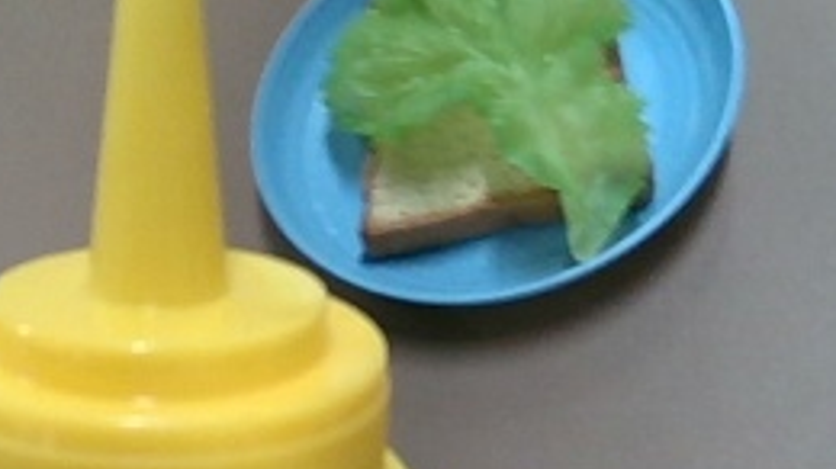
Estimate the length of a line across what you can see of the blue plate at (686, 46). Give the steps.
Physical span ~ 19.1 cm
Edge pixels: (260, 181), (739, 22)
Apparent span = sqrt((739 - 260)**2 + (181 - 22)**2) = 505 px
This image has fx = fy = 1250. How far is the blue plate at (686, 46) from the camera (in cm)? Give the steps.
Distance = focal length * physical span / apparent span = 1250 * 19.1 / 505 = 47.3 cm
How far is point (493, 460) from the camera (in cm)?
45.6
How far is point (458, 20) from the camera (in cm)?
48.5
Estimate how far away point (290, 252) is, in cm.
51.9
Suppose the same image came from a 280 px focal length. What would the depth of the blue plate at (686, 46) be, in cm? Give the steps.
Distance = focal length * physical span / apparent span = 280 * 19.1 / 505 = 10.6 cm
